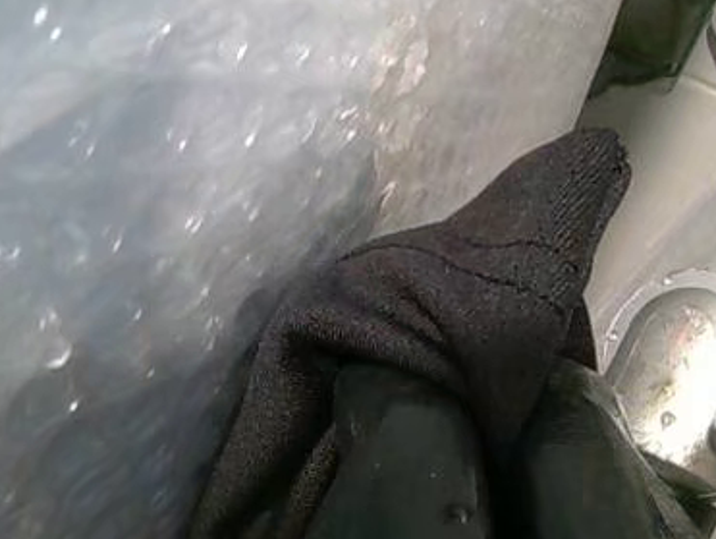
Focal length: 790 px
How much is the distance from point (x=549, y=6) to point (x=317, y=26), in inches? 2.9
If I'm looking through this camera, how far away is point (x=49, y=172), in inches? 2.5
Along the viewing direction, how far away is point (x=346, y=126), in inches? 3.5
